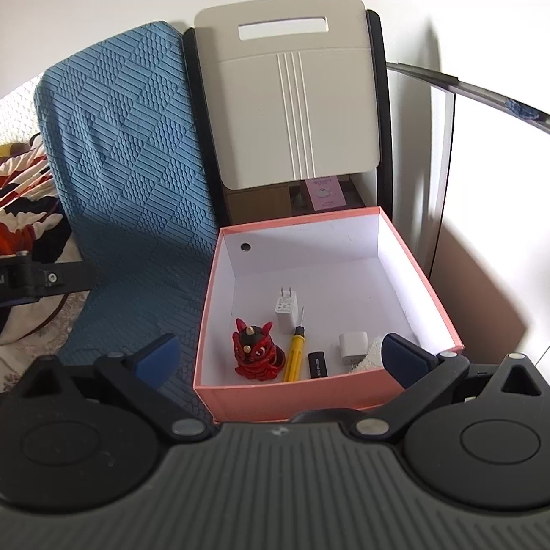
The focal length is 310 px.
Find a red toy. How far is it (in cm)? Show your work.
Position in the image: (260, 359)
Edges: (234, 350), (278, 347)
Size in pixels = √((278 − 234)² + (350 − 347)²) = 44 px
Physical size ≈ 6.1 cm
Distance from the camera = focal length × physical size ÷ size in pixels = 310 × 6.1 ÷ 44 = 43.0 cm
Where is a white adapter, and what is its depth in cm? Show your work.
Position in the image: (287, 304)
Edges: (284, 333), (288, 290)
Size in pixels = √((288 − 284)² + (333 − 290)²) = 43 px
Physical size ≈ 6.9 cm
Distance from the camera = focal length × physical size ÷ size in pixels = 310 × 6.9 ÷ 43 = 49.7 cm
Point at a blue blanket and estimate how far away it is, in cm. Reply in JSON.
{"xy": [112, 108], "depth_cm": 47.4}
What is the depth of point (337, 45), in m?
0.442
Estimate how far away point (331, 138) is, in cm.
52.8
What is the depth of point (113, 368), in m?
0.077
